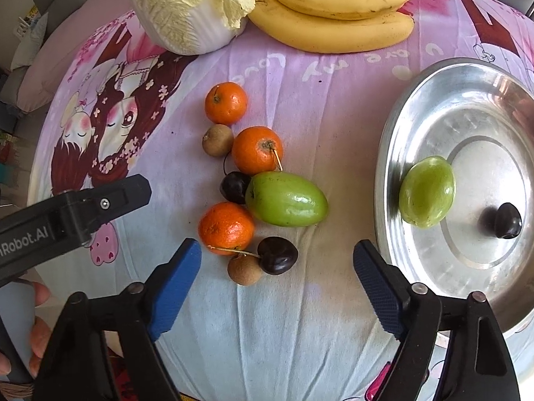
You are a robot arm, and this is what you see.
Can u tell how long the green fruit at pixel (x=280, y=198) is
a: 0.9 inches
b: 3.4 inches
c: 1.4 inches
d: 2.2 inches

d: 2.2 inches

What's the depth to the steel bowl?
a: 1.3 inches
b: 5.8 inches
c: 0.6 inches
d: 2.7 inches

b: 5.8 inches

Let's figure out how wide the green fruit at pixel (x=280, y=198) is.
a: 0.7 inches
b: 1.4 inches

b: 1.4 inches

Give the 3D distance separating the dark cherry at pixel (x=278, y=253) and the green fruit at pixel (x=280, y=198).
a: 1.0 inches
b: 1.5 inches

b: 1.5 inches

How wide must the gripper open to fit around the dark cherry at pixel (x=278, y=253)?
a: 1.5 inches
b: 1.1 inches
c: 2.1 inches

b: 1.1 inches

